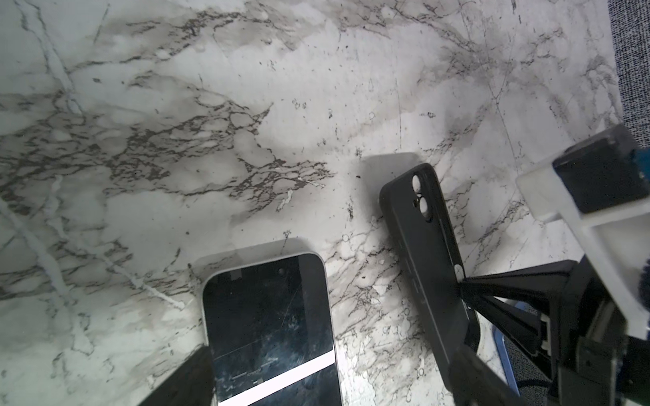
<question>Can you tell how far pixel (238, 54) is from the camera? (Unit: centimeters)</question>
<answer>16.4 cm</answer>
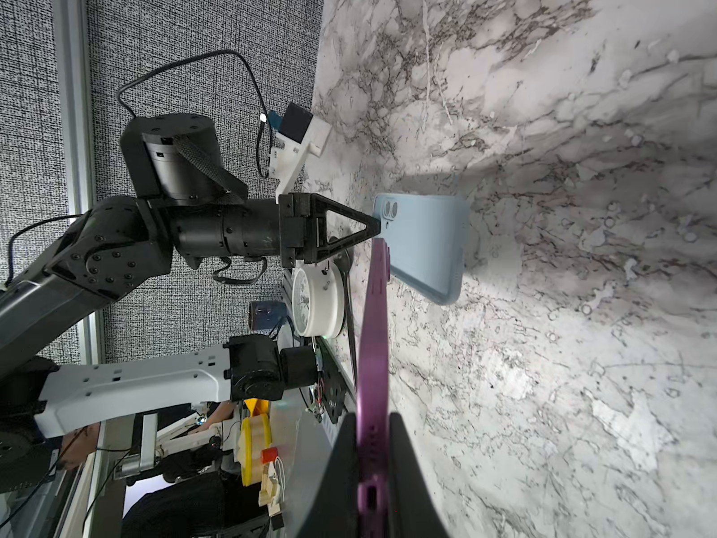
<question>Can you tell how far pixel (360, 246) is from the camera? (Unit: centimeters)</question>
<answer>41.6 cm</answer>
